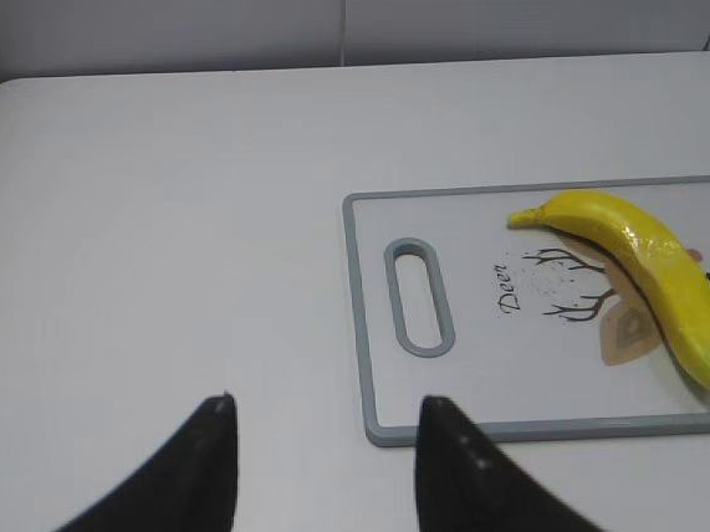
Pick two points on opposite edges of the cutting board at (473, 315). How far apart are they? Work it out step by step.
Physical size ~ 20.2 cm
Endpoints: (355, 321), (648, 307)
Size in pixels = sqrt((648 - 355)**2 + (321 - 307)**2) = 293 px
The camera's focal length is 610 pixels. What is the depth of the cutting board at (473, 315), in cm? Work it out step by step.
Depth = focal length * physical size / size in pixels = 610 * 20.2 / 293 = 42.1 cm
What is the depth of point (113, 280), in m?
0.473
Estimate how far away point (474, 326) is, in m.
0.423
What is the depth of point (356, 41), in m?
0.668
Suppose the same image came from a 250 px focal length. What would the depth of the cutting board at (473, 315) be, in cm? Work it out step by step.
Depth = focal length * physical size / size in pixels = 250 * 20.2 / 293 = 17.2 cm
